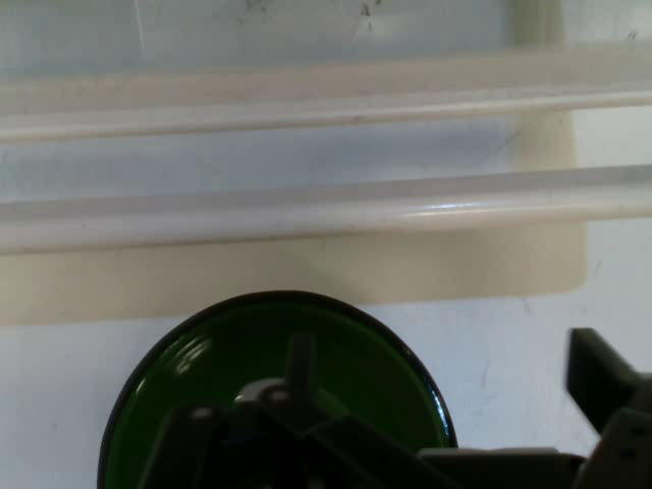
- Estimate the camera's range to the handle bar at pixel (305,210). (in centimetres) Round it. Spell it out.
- twenty-three centimetres
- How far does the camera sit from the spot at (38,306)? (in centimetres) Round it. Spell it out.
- thirty-four centimetres
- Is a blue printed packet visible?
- no
